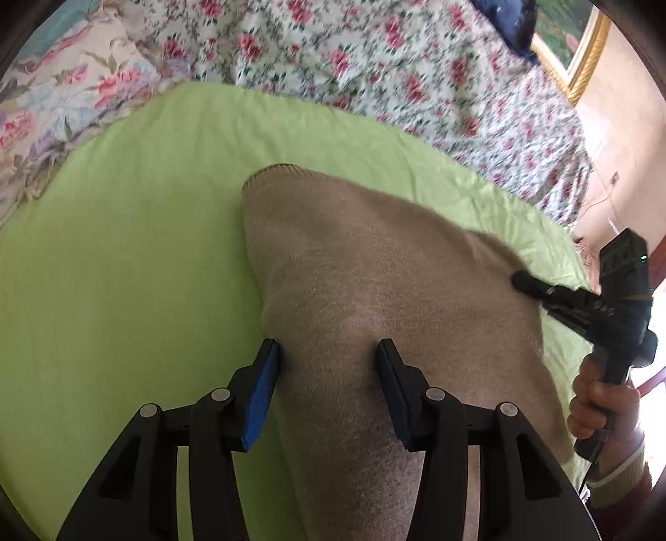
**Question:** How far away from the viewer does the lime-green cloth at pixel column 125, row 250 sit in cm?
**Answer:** Estimated at 14.5 centimeters.

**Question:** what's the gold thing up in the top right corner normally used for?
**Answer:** framing a picture

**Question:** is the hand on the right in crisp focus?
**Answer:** no, it's a bit blurry

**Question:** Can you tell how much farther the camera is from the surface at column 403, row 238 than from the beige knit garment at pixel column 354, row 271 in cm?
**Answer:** The surface at column 403, row 238 sits 2.6 centimeters further back.

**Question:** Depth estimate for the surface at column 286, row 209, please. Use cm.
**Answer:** Approximately 16.6 centimeters.

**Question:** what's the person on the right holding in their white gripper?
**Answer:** the gripper is actually black, and it's pinching the brown fabric.

